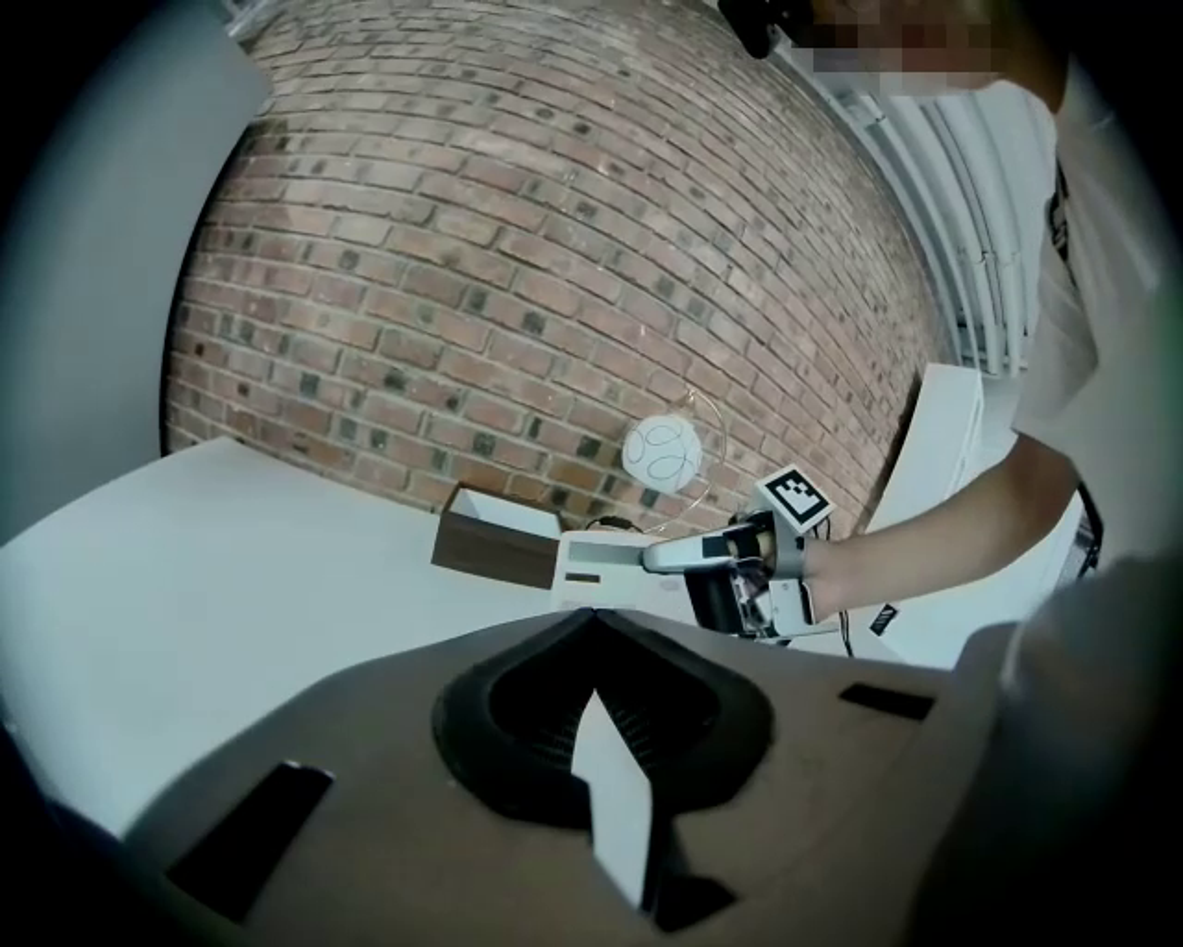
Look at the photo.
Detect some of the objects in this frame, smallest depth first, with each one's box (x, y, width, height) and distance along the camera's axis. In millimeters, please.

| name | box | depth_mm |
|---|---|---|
| brown box | [431, 483, 131, 105] | 388 |
| round white device | [623, 414, 79, 80] | 409 |

